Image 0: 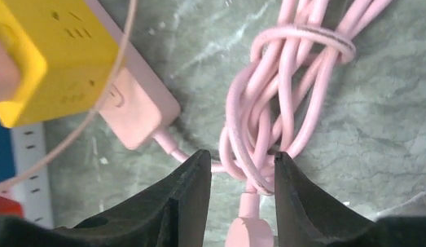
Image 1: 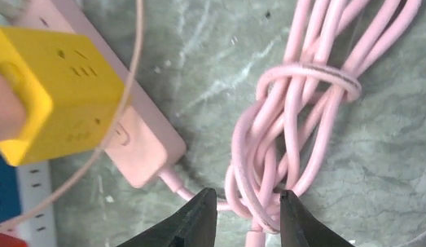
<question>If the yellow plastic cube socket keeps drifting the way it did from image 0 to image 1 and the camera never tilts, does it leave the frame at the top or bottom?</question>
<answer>bottom</answer>
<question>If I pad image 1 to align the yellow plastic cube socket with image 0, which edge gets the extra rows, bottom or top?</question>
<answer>bottom</answer>
